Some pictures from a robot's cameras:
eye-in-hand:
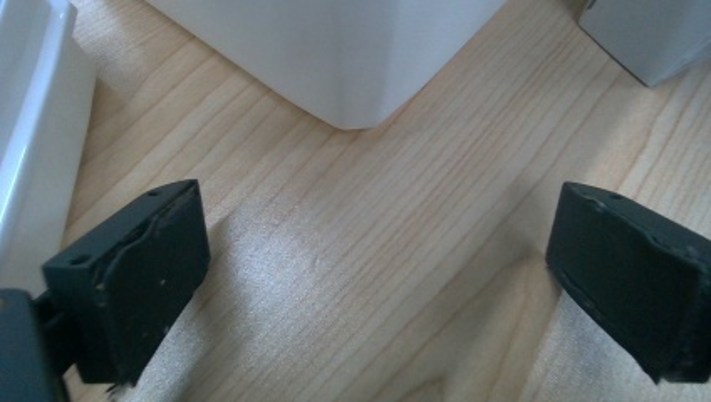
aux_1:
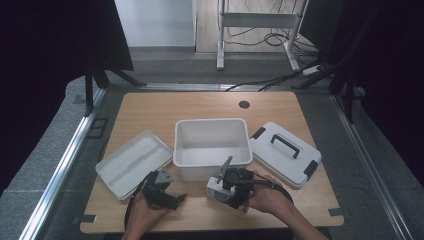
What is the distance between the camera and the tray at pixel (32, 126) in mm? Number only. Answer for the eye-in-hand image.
85
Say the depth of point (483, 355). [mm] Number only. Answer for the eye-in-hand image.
91
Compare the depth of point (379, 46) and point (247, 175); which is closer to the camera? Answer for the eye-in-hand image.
point (379, 46)
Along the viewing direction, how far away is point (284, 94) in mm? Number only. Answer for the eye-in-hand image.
116
